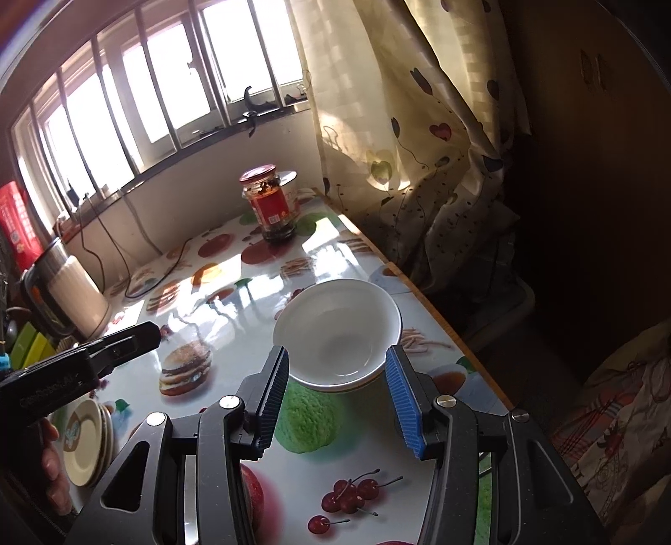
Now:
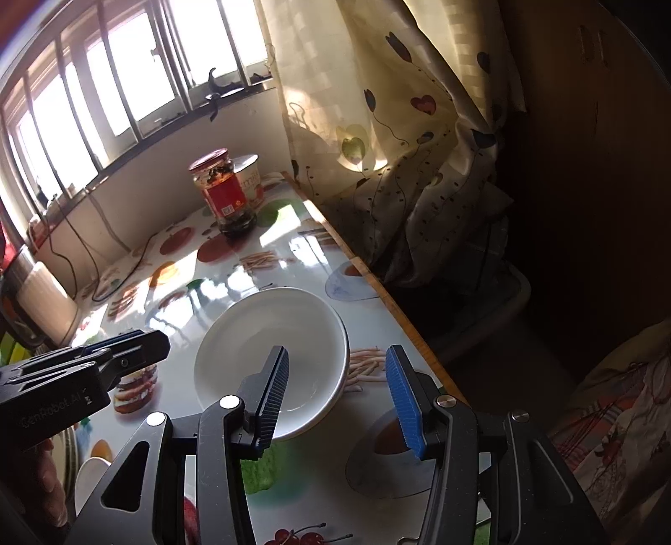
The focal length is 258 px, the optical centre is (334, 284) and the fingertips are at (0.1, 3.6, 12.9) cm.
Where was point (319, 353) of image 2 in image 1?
[370, 331]
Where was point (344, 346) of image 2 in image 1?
[399, 323]
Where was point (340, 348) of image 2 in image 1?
[394, 326]
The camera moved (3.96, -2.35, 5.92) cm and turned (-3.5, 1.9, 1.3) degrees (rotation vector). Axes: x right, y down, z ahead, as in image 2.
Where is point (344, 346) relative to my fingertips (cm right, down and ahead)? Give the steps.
Same point in image 1: (399, 323)
Lens distortion: small
Corrected for the turn = (399, 323) rotated by (3.5, -1.9, -1.3) degrees = (390, 305)
Disparity in x = 390 - 344 = 46 px
Pixels from centre = 390 - 334 = 56 px
Depth = (focal length * move right - pixels from centre * move ahead) / disparity = (258 * 3.96 - 56 * 5.92) / 46 = (1021.68 - 331.52) / 46 = 690.16 / 46 = 15.0 cm
Right of the camera = (x - centre x) * depth / focal length = (344 - 334) * 15.0 / 258 = 0.6 cm
Down from the camera = (y - centre y) * depth / focal length = (346 - 284) * 15.0 / 258 = 3.6 cm
Offset = (right, down, depth) - fingertips = (0.6, 3.6, 15.0) - (0.1, 3.6, 12.9) = (0.5, 0.0, 2.1) cm
Would closing now pinch that exact spot? no
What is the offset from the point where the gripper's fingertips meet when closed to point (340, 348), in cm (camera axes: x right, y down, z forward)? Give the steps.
Same point in image 1: (394, 326)
Lens distortion: small
Corrected for the turn = (394, 326) rotated by (3.5, -1.9, -1.3) degrees = (385, 308)
Disparity in x = 385 - 340 = 45 px
Pixels from centre = 385 - 334 = 51 px
Depth = (focal length * move right - pixels from centre * move ahead) / disparity = (258 * 3.96 - 51 * 5.92) / 45 = (1021.68 - 301.92) / 45 = 719.76 / 45 = 16.0 cm
Right of the camera = (x - centre x) * depth / focal length = (340 - 334) * 16.0 / 258 = 0.4 cm
Down from the camera = (y - centre y) * depth / focal length = (348 - 284) * 16.0 / 258 = 4.0 cm
Offset = (right, down, depth) - fingertips = (0.4, 4.0, 16.0) - (0.1, 3.6, 12.9) = (0.3, 0.4, 3.1) cm
Would closing now pinch that exact spot? no
